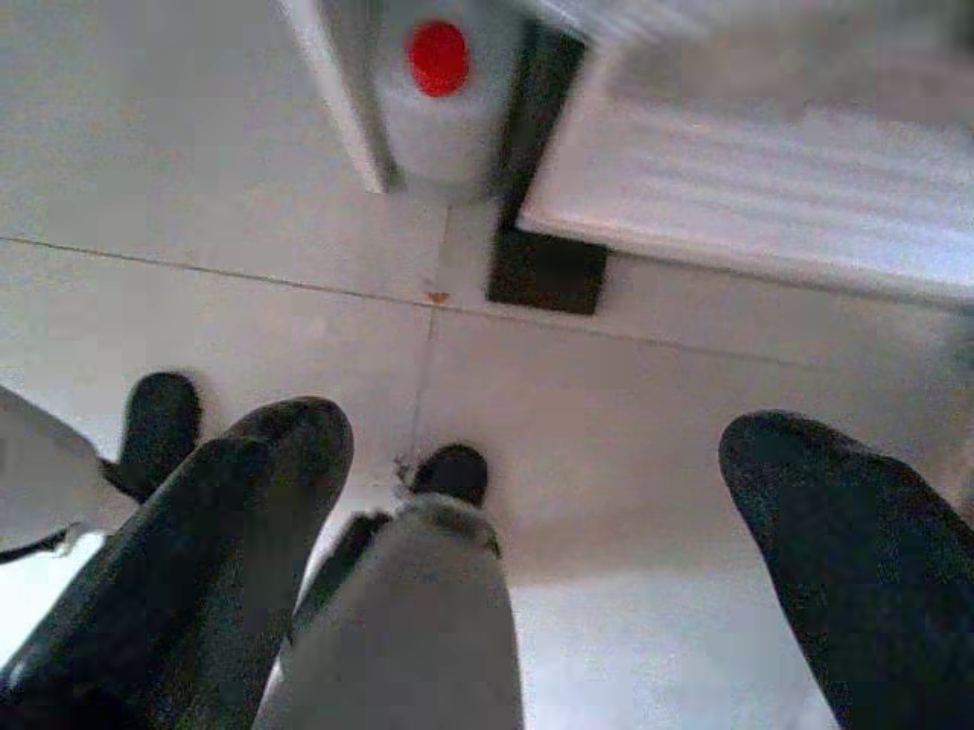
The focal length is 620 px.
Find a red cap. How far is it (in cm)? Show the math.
Location: (439, 63)
Opposite edges: (407, 58), (469, 58)
Size in pixels = 469 - 407 = 62 px
Real size ≈ 4.0 cm
Distance from the camera = focal length · real size / size in pixels = 620 · 4.0 / 62 = 40.0 cm
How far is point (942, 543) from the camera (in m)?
0.064
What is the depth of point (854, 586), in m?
0.071
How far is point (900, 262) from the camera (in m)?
0.540
